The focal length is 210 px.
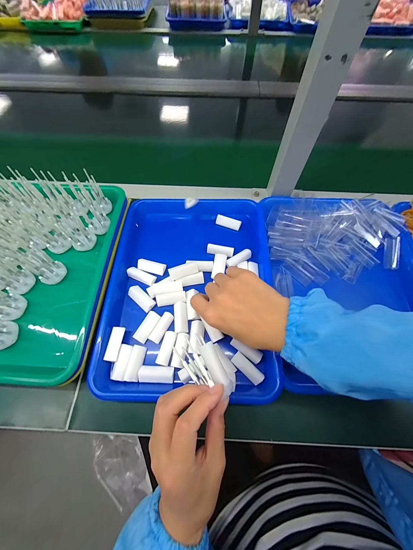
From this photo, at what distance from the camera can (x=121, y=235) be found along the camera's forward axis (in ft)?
1.22

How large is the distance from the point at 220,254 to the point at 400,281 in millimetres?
297

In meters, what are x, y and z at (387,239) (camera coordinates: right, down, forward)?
(0.312, -0.061, 0.367)

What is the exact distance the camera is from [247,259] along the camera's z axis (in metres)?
0.35

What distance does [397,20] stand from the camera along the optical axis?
782 millimetres

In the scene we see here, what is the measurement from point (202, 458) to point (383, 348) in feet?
0.62

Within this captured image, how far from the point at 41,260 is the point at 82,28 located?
3.535ft

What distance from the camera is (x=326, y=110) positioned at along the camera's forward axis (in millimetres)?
286

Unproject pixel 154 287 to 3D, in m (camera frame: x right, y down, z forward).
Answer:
(-0.082, 0.019, 0.335)

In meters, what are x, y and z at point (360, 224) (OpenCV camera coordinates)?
(0.264, -0.086, 0.366)

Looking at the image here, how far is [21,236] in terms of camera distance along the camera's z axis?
1.134 feet

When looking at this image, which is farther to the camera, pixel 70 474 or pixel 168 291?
pixel 70 474

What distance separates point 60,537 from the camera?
2.123ft

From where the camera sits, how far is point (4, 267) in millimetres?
321

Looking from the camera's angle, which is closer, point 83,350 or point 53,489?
point 83,350

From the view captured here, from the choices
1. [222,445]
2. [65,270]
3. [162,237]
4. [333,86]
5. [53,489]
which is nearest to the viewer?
[222,445]

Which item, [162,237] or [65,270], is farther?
[162,237]

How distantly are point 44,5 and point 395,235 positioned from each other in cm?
138.2

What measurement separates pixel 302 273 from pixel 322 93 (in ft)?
0.80

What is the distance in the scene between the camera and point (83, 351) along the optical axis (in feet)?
0.93

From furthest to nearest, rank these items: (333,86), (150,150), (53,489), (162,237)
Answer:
(150,150) → (53,489) → (162,237) → (333,86)

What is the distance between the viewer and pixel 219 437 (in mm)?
213

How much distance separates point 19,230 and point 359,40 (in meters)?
0.51
